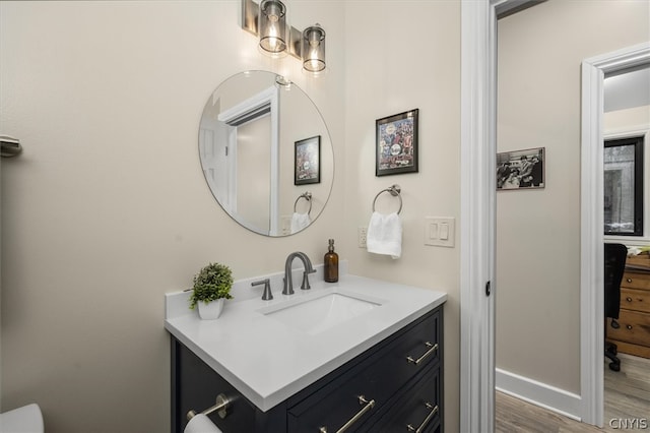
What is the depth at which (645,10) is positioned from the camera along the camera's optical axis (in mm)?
1520

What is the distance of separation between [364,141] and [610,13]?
1.58 m

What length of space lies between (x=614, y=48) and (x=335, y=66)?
157 cm

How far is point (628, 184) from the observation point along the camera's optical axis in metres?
2.65

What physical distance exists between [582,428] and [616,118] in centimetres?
271

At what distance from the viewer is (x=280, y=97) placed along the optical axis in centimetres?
129

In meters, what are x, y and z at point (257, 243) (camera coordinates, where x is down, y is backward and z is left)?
(0.11, -1.20, 0.28)

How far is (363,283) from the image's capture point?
1.42m

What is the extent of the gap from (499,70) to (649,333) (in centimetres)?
246

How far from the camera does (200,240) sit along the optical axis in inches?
40.4

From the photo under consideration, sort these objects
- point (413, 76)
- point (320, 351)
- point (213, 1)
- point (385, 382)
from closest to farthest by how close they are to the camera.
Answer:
1. point (320, 351)
2. point (385, 382)
3. point (213, 1)
4. point (413, 76)

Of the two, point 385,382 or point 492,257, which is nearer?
point 385,382

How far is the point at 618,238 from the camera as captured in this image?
2.75 m

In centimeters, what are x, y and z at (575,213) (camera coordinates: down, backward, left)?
(-1, -169, -148)

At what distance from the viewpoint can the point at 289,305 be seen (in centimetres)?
115

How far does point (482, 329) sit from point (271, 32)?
1.47m

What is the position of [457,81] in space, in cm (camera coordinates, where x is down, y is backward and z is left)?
(-57, -120, -56)

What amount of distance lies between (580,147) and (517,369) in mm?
1466

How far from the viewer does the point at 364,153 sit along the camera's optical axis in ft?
4.97

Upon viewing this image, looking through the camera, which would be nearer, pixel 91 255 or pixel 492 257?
pixel 91 255

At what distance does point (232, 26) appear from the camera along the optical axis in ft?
3.62

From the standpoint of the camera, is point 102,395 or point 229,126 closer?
point 102,395

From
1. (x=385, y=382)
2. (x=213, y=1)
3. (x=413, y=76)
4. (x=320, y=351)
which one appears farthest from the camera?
(x=413, y=76)
